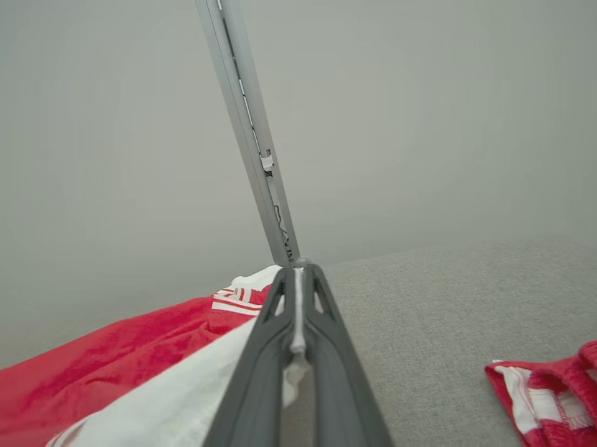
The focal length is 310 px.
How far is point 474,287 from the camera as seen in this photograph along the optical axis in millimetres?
316

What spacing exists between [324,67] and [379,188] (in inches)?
10.09

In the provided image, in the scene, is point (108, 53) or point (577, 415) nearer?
point (577, 415)

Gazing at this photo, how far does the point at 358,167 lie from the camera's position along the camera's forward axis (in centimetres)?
64.7

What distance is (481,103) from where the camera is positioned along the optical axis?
1.942 ft

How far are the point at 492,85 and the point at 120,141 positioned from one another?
72.9cm

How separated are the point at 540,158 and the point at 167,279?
85.5 cm

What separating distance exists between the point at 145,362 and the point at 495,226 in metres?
0.71

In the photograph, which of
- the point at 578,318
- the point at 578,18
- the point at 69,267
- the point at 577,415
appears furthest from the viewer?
the point at 69,267

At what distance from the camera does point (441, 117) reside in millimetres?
605

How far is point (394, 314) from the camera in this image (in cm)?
29.6

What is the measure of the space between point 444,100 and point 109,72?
635 mm

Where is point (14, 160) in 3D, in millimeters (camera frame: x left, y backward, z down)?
(613, -651, -137)

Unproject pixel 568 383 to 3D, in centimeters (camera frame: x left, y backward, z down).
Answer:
(-15.7, -16.8, 9.3)

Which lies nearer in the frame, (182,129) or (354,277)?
(354,277)

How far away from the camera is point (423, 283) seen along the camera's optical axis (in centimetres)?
34.0

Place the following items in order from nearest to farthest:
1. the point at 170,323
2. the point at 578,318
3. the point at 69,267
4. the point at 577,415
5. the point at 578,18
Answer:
the point at 577,415 → the point at 578,318 → the point at 170,323 → the point at 578,18 → the point at 69,267

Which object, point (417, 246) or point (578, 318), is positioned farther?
point (417, 246)

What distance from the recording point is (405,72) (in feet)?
1.91

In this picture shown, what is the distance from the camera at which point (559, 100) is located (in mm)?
580

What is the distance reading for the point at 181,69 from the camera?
592 millimetres

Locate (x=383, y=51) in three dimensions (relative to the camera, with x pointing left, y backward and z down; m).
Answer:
(-0.152, -0.573, -0.307)

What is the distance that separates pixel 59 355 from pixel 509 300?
456 mm
